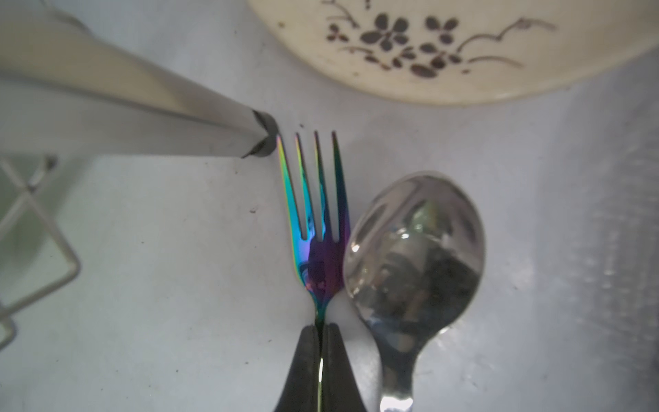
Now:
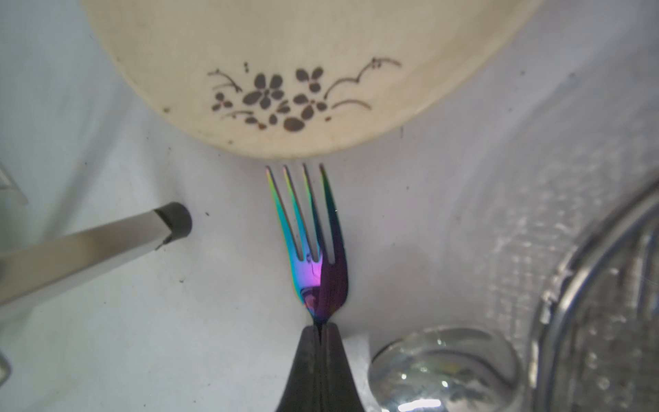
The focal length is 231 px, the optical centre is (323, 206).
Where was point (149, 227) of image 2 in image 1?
[251, 121]
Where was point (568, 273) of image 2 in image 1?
out of view
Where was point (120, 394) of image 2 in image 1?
[151, 355]
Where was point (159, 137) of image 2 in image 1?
[253, 34]
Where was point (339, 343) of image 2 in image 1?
on the gripper
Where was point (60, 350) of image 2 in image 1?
[75, 303]
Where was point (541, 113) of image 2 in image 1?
out of view
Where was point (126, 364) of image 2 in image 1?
[165, 317]
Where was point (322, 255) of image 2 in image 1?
moved
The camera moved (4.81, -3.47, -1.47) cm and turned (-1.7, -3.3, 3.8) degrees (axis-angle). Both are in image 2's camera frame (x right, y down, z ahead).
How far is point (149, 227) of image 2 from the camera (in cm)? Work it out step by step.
In image 1: (251, 121)
Lens distortion: small
Corrected for the turn = (251, 121) rotated by (1.7, 3.3, -3.8) degrees = (259, 119)
Disparity in x = 259 - 149 = 110 px
Pixels from centre = 259 - 323 = -64 px
Depth = (focal length * move right - pixels from centre * move ahead) / disparity = (231 * 4.81 - (-64) * (-1.47)) / 110 = (1111.11 - 94.08) / 110 = 1017.03 / 110 = 9.2 cm
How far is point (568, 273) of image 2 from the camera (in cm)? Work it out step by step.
In image 1: out of view, so can't triangulate
Depth by eye: about 7.2 cm
